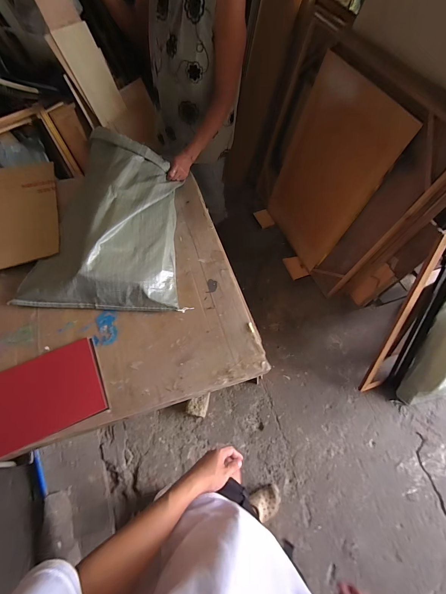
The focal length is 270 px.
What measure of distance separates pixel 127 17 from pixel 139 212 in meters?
0.73

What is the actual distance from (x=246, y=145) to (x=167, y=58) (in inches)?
38.83

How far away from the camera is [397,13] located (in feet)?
3.45

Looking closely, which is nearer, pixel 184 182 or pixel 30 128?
pixel 184 182

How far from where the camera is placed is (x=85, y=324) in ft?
2.52

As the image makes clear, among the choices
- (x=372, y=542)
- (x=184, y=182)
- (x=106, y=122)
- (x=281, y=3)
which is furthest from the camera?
(x=106, y=122)

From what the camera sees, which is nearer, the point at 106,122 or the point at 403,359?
the point at 403,359

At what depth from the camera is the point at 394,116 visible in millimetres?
1102

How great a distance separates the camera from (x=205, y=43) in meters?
0.87

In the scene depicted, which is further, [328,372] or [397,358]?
[328,372]

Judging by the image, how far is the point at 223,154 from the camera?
125.7 centimetres

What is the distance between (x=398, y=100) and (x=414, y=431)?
1.51 meters

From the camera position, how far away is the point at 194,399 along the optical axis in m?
1.34

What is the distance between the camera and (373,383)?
1367mm

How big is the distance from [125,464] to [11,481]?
19.20 inches

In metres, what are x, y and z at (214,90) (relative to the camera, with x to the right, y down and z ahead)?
(-0.030, -0.723, 0.963)

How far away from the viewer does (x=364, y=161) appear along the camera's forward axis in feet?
4.17

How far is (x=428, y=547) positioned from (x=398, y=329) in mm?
954

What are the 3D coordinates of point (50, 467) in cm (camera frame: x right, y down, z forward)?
(-76.8, 75.8, 122.4)

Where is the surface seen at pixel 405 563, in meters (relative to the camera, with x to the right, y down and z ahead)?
(0.763, 1.117, 1.151)

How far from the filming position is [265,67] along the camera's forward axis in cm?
154.6

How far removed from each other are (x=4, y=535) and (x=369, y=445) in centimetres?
167.7

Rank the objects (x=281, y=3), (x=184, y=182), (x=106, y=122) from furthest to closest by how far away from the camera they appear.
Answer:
1. (x=106, y=122)
2. (x=281, y=3)
3. (x=184, y=182)
